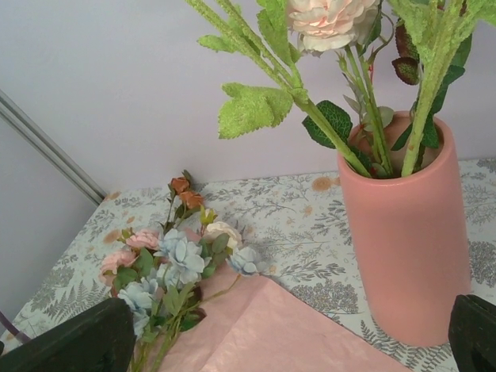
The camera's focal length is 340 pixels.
A robot computes the horizontal offset from the fuzzy green leaf seen at (257, 107) to the vase seen at (406, 218) in image pixels, with x increasing rightward. Is that offset negative or positive?
Positive
The arm must reach the vase seen at (406, 218), starting from the fuzzy green leaf seen at (257, 107); which direction across the image is that, left or right?
Right
Cropping in from just one edge, from which edge, top or bottom, would the fuzzy green leaf seen at (257, 107) survive longer than the vase seen at (406, 218)?
Bottom
